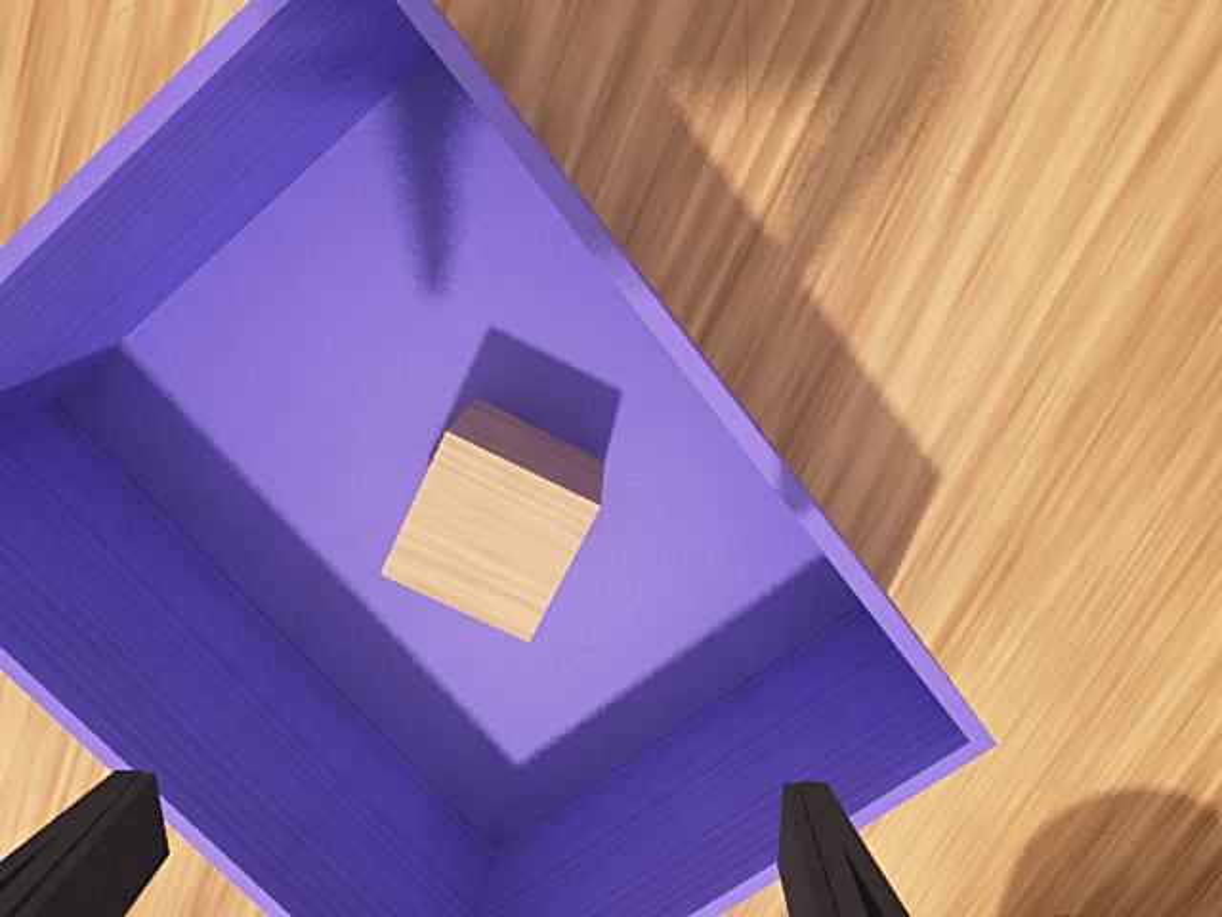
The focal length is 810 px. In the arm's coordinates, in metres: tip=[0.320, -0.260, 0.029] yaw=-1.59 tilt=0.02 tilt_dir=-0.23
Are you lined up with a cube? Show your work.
Cube: at (497, 520)
Where the gripper would land: (539, 560)
Gap right in the picture ≈ -0.009 m
Gap up in the picture ≈ 0.010 m
Picture right, in the arm's axes = (cos(yaw), sin(yaw)) = (cos(-1.59), sin(-1.59)) = (-0.019, -1.000)
Picture up, in the arm's axes = (-sin(yaw), cos(yaw)) = (1.000, -0.019)
Move = gap right × picture right + gap up × picture up = -0.009 × (-0.019, -1.000) + 0.010 × (1.000, -0.019) = (0.010, 0.009) m
Target = tip + move = (0.320, -0.260) + (0.010, 0.009) = (0.330, -0.251) m
Distance to move = √(0.010² + 0.009²) = 0.013 m
Lined up (within 0.02 m)? 0.013 < 0.02, so yes
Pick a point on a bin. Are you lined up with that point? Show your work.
Bin: at (287, 453)
Where the gripper would land: (539, 560)
Gap right in the picture ≈ -0.074 m
Gap up in the picture ≈ 0.016 m
Picture right, in the arm's axes = (cos(yaw), sin(yaw)) = (cos(-1.59), sin(-1.59)) = (-0.019, -1.000)
Picture up, in the arm's axes = (-sin(yaw), cos(yaw)) = (1.000, -0.019)
Move = gap right × picture right + gap up × picture up = -0.074 × (-0.019, -1.000) + 0.016 × (1.000, -0.019) = (0.017, 0.074) m
Target = tip + move = (0.320, -0.260) + (0.017, 0.074) = (0.337, -0.186) m
Distance to move = √(0.017² + 0.074²) = 0.076 m
Lined up (within 0.02 m)? 0.076 ≥ 0.02, so no
